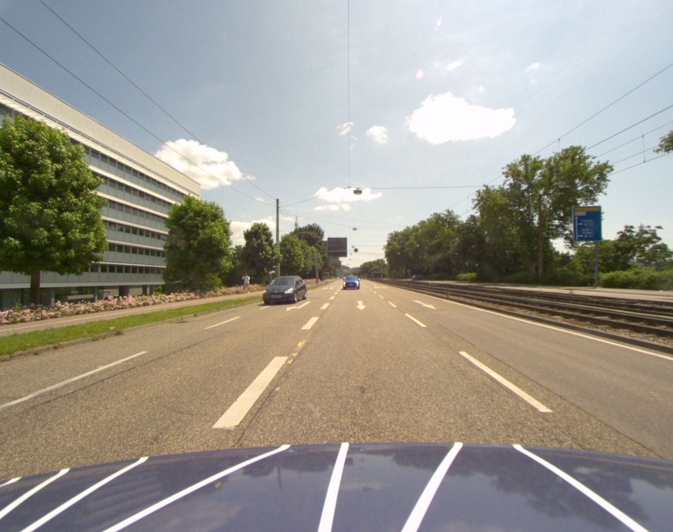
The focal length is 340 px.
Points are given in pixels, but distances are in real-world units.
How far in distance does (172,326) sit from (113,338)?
2529mm

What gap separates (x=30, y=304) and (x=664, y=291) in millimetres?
37822

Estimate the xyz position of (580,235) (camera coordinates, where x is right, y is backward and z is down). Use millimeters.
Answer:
(23569, -31790, -2893)

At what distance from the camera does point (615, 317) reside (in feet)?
34.2

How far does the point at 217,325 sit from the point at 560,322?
1151cm

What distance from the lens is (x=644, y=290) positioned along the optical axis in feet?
85.7

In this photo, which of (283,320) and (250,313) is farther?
(250,313)

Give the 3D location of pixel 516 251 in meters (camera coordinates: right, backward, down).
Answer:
(27.90, -51.14, -2.19)

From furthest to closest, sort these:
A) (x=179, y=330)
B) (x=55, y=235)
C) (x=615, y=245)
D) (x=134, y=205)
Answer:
(x=134, y=205) → (x=615, y=245) → (x=55, y=235) → (x=179, y=330)

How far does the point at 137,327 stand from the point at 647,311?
732 inches

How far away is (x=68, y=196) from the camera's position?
14018 mm

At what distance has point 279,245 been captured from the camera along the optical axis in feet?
145

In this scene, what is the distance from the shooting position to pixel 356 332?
930 centimetres

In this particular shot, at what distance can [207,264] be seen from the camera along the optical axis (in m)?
24.6

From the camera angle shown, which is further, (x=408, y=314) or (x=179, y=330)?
(x=408, y=314)

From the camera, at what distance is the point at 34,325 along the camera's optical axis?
41.0ft

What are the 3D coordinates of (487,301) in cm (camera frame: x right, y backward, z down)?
(771, -1672, 183)

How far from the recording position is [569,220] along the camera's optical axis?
136ft

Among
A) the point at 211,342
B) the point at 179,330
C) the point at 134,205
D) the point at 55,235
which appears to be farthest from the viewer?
the point at 134,205

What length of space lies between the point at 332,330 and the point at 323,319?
2.27 m

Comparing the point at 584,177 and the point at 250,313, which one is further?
the point at 584,177

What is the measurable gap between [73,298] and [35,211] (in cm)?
4319

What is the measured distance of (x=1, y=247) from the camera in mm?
12879
